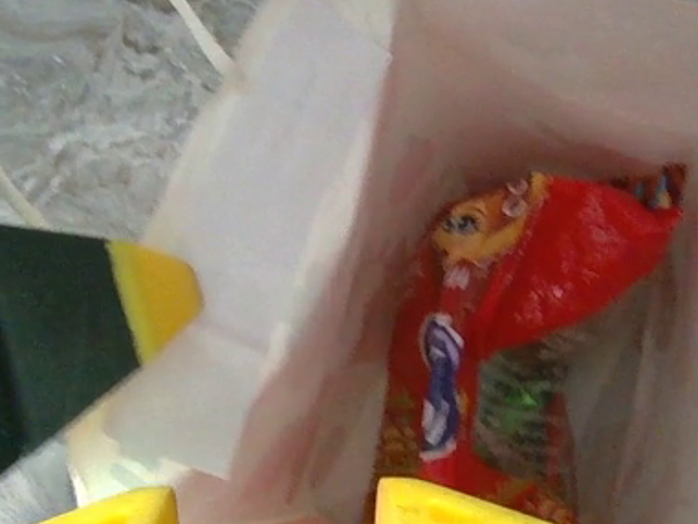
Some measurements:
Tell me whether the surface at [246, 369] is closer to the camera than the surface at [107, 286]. No.
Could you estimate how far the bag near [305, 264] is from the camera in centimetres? Roughly 22.7cm from the viewpoint.
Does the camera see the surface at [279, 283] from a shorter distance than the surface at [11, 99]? Yes.
